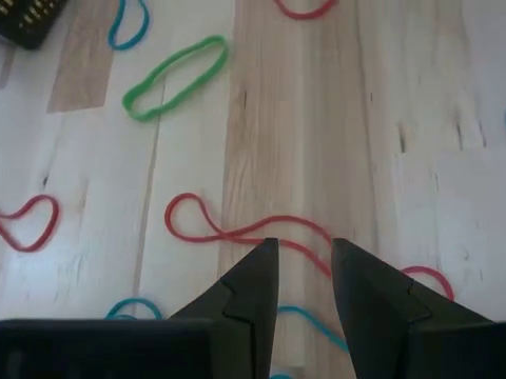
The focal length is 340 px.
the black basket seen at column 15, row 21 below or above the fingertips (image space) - Above
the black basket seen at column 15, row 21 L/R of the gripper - Left
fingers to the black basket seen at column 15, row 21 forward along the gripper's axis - 15.9 centimeters
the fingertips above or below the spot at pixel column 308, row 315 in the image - Above
